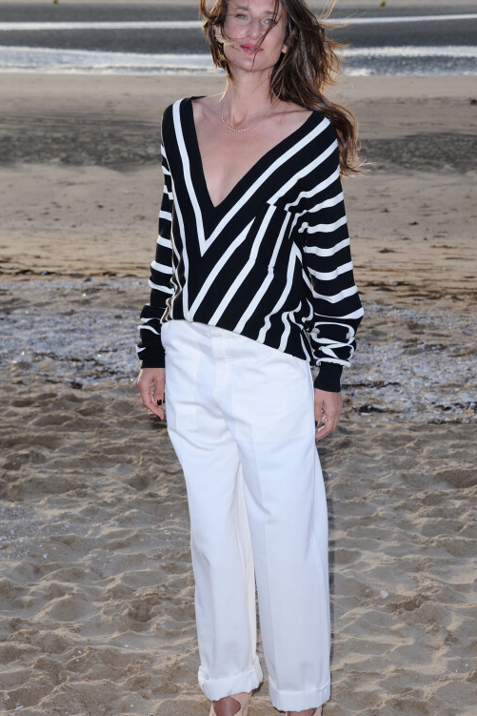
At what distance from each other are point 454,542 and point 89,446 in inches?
78.8

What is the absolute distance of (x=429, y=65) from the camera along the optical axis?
2218 cm

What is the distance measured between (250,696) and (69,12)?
3370cm

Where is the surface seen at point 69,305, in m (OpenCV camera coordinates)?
(-1.29, -0.40, 7.42)

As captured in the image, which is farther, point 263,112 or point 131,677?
point 131,677

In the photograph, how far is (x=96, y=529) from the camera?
169 inches

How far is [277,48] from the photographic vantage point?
2418mm

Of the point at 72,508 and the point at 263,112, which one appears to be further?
the point at 72,508

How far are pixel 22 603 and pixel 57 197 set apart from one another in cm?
895

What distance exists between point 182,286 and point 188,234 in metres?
0.15

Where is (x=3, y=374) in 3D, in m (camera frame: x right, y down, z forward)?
(-1.49, 0.10, 6.14)

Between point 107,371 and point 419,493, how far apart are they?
2.39 meters

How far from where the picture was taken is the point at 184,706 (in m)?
3.13

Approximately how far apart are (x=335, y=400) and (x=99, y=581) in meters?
1.73

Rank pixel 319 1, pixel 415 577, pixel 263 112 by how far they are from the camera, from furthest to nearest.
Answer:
pixel 319 1 → pixel 415 577 → pixel 263 112

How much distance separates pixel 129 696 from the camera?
318 centimetres

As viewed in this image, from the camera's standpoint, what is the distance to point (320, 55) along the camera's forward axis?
246 centimetres

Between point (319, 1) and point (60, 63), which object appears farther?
point (319, 1)

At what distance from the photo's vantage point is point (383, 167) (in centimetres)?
1286

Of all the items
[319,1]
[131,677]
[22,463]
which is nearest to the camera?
[131,677]

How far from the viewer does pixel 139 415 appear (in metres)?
5.55

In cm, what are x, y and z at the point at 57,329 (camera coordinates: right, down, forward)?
(-129, -20, 691)

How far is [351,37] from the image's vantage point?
86.5 feet
